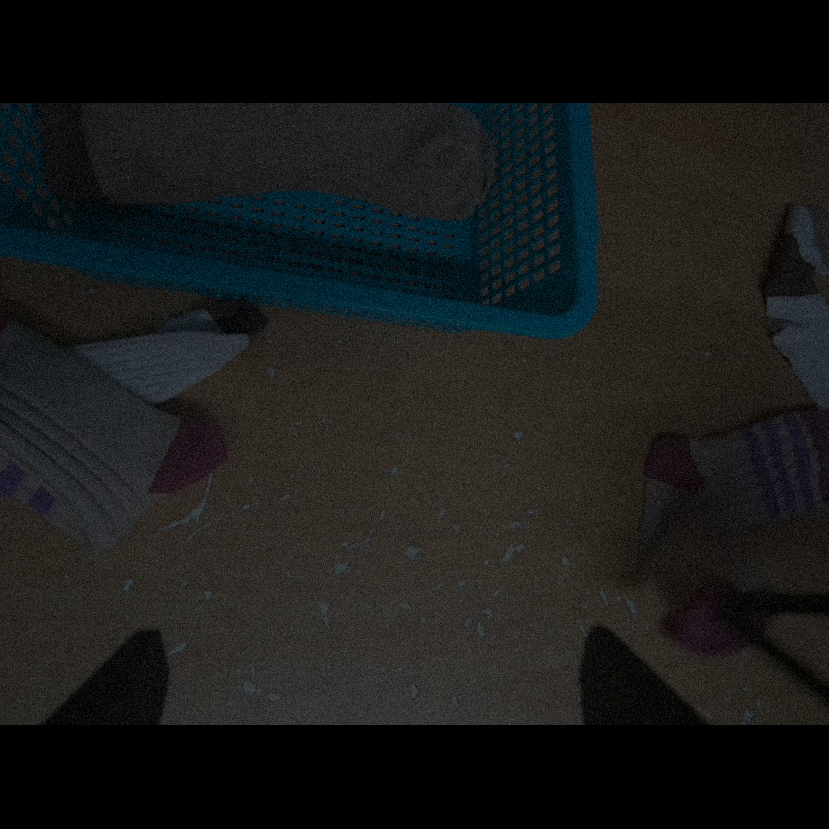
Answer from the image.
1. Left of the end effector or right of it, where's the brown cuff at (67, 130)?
Left
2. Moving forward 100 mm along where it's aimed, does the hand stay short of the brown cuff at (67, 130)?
Yes
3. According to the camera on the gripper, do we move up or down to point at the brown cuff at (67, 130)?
Up
